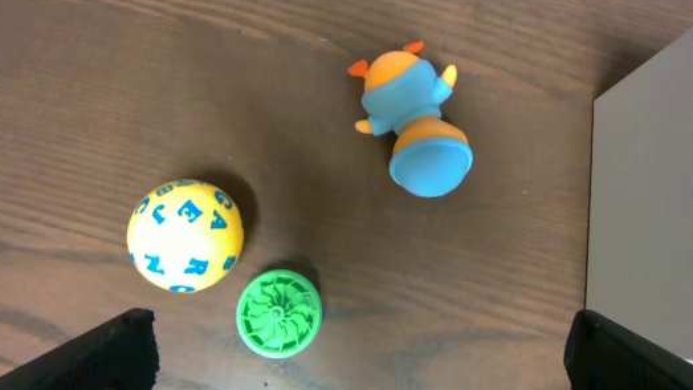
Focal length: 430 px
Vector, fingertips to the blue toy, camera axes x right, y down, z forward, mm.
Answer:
[35, -91, 188]
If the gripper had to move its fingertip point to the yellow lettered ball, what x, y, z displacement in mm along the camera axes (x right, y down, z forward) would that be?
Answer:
[-91, -8, 137]
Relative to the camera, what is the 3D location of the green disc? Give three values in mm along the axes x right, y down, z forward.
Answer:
[-46, 76, 258]
